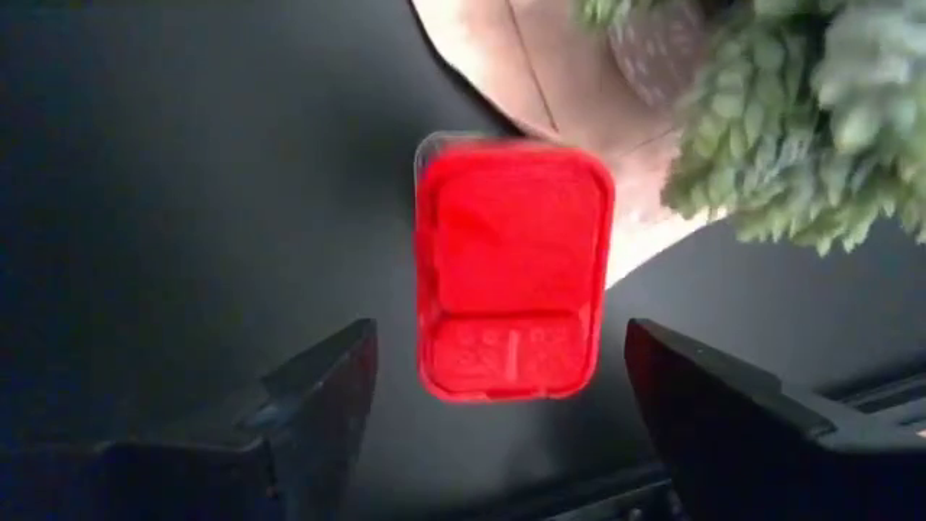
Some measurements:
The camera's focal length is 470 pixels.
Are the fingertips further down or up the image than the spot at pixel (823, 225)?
down
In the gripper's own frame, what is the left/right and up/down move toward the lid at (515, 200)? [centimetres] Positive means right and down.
(0.1, -3.1)
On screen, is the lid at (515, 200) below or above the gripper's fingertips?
above
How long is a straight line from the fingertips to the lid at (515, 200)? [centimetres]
3.2
